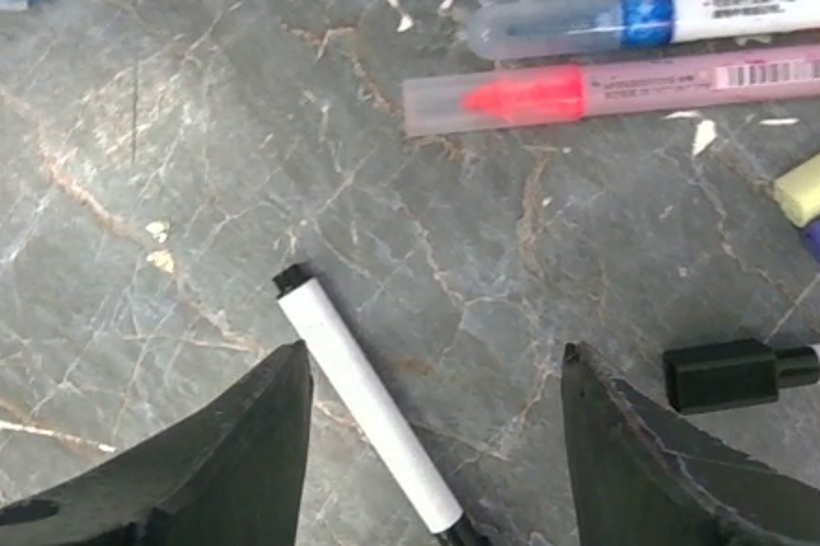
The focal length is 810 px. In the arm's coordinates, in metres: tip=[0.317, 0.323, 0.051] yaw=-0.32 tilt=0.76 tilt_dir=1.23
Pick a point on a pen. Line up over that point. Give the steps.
Pen: at (589, 15)
Spot straight below the gripper: (436, 317)
Offset right in the picture: about 0.033 m
Offset up in the picture: about 0.067 m
Picture right, in the arm's axes = (cos(yaw), sin(yaw)) = (cos(-0.32), sin(-0.32)) = (0.949, -0.315)
Picture up, in the arm's axes = (-sin(yaw), cos(yaw)) = (0.315, 0.949)
Move = offset right * picture right + offset up * picture up = 0.033 * (0.949, -0.315) + 0.067 * (0.315, 0.949) = (0.052, 0.053) m
Goal = tip + move = (0.317, 0.323) + (0.052, 0.053) = (0.369, 0.376) m
Length of the move = sqrt(0.052^2 + 0.053^2) = 0.074 m
Already lined up (within 0.02 m)? 0.074 >= 0.02, so no
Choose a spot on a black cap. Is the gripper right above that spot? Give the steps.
Black cap: at (720, 377)
Spot straight below the gripper: (436, 317)
Offset right in the picture: about 0.064 m
Offset up in the picture: about -0.012 m
Picture right, in the arm's axes = (cos(yaw), sin(yaw)) = (cos(-0.32), sin(-0.32)) = (0.949, -0.315)
Picture up, in the arm's axes = (-sin(yaw), cos(yaw)) = (0.315, 0.949)
Move = offset right * picture right + offset up * picture up = 0.064 * (0.949, -0.315) + (-0.012) * (0.315, 0.949) = (0.057, -0.032) m
Goal = tip + move = (0.317, 0.323) + (0.057, -0.032) = (0.374, 0.291) m
Length of the move = sqrt(0.057^2 + (-0.032)^2) = 0.065 m
Lined up (within 0.02 m)? 0.065 >= 0.02, so no
